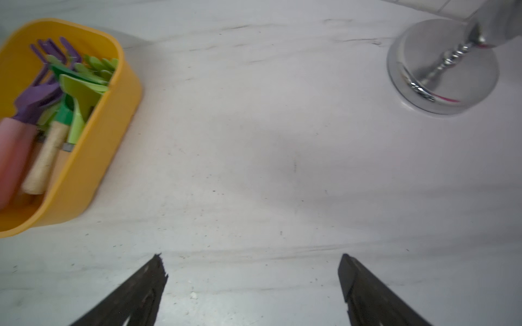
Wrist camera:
To bring the tool in line with the yellow box @ (68, 198), nudge it left.
